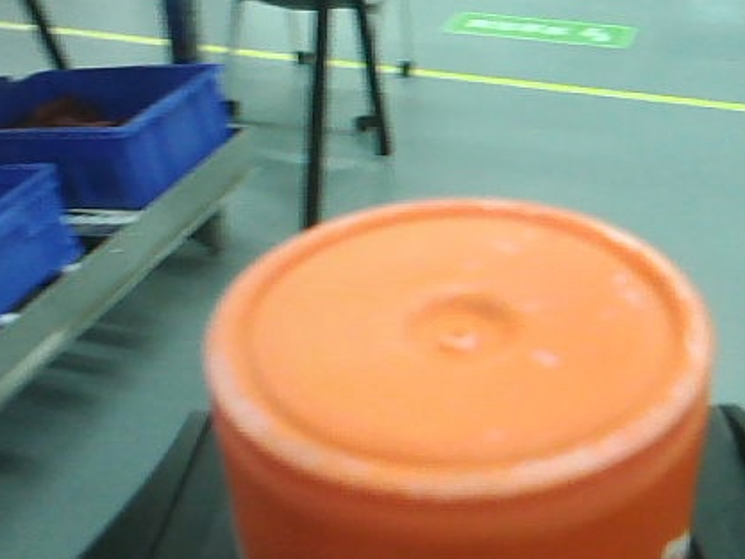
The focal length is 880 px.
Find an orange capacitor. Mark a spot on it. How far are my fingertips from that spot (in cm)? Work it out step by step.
Where the fingertips would meet: pixel (456, 447), depth ≈ 12.0 cm
Orange capacitor: pixel (460, 384), depth ≈ 7.7 cm
Ahead = object depth − fingertip depth = 7.7 − 12.0 = -4.3 cm
Right of the fingertips ≈ 0.0 cm
Down from the fingertips ≈ -1.6 cm
Distance = √(ahead² + right² + down²) = √((-4.3)² + 0.0² + (-1.6)²) = 4.6 cm
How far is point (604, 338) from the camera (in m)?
0.08
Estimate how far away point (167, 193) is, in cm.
174.9
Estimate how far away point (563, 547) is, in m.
0.07
